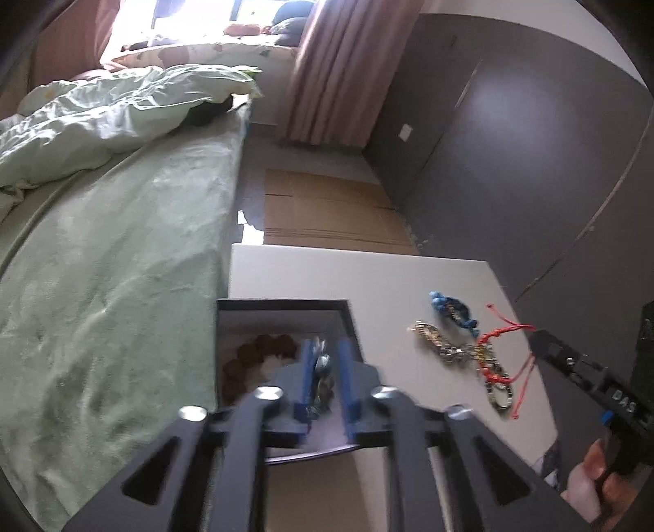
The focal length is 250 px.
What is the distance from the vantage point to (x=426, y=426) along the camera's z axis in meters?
0.064

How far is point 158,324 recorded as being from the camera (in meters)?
0.199

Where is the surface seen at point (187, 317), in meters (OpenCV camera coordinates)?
(-0.136, 0.036, 0.216)

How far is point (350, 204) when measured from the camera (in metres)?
1.203

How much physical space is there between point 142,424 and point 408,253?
1.115 meters

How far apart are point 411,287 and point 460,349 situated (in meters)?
0.105

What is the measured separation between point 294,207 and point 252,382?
989 mm

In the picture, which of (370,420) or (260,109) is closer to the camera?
(370,420)

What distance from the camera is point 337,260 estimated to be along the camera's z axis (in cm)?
31.1

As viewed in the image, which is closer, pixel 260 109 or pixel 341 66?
pixel 341 66

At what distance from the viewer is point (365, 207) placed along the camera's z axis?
122.3cm

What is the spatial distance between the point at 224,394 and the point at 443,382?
22.7cm

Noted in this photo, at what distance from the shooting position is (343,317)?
200 millimetres

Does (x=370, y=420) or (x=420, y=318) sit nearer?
(x=370, y=420)

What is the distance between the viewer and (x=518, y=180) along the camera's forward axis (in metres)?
0.595

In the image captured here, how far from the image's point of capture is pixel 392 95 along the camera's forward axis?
120.8 cm

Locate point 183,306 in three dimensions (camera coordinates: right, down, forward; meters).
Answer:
(-0.142, 0.026, 0.221)

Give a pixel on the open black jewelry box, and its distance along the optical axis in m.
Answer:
(282,305), 0.190 m

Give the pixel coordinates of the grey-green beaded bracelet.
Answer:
(321, 379)
